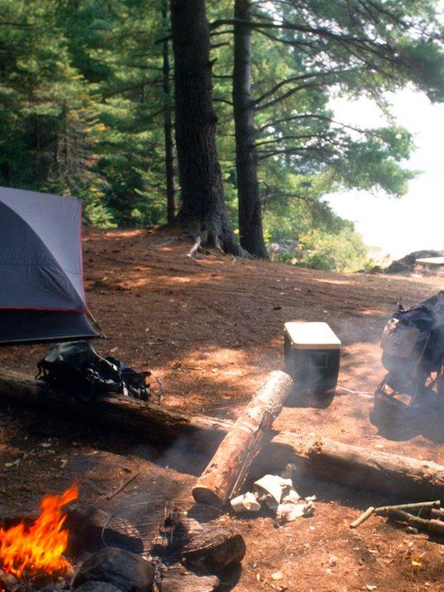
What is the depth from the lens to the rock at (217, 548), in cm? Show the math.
Opposite edges: (183, 554), (245, 554)
Physical size across the line of sight ≈ 28.8 cm
Size in pixels = 245 - 183 = 62 px
Focal length ≈ 640 px
Depth = focal length * physical size / size in pixels = 640 * 28.8 / 62 = 297.3 cm
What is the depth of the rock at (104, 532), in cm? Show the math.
Opposite edges: (68, 542), (142, 542)
Physical size across the line of sight ≈ 35.2 cm
Size in pixels = 142 - 68 = 74 px
Depth = focal length * physical size / size in pixels = 640 * 35.2 / 74 = 304.4 cm
